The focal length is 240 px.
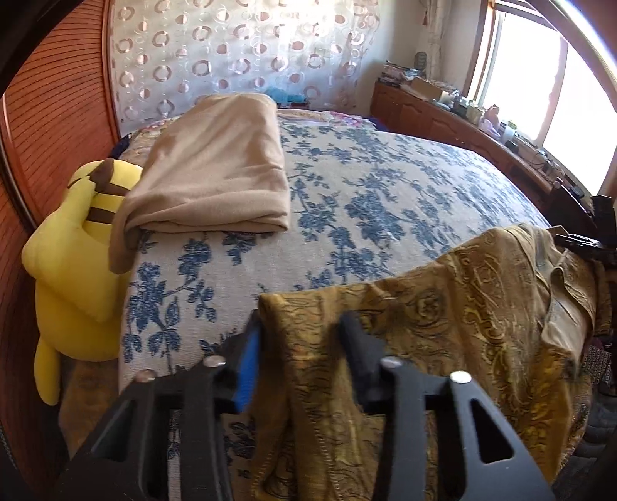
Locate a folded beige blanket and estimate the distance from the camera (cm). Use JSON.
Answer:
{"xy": [216, 169], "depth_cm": 17.1}

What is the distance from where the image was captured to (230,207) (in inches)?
5.81

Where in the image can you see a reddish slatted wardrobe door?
(50, 115)

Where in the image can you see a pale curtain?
(231, 49)

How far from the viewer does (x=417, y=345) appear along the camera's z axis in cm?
11.1

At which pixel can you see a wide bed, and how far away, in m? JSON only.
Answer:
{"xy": [385, 185], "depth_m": 0.215}

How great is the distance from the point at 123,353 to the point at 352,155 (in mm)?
275

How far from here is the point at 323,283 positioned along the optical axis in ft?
0.451

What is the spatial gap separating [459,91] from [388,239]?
2080mm

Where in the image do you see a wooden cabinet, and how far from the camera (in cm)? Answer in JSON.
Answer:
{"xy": [443, 115], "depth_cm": 119.3}

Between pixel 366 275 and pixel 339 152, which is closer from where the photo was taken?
pixel 366 275

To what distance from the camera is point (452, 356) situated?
105 millimetres

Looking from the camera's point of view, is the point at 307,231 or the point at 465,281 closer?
the point at 465,281

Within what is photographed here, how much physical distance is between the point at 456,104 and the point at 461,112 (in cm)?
7.7

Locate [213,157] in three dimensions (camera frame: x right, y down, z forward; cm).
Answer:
(-7.5, -8.6, 17.8)

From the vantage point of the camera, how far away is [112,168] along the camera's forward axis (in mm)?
295

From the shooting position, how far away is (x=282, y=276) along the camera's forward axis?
0.458ft

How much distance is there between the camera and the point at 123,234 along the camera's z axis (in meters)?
0.145

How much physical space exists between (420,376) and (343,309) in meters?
0.056

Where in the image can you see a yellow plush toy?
(66, 250)

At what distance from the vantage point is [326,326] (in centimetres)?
10.6

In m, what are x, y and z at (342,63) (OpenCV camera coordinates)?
(0.327, -1.615, 1.441)

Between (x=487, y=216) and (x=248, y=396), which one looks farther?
(x=487, y=216)
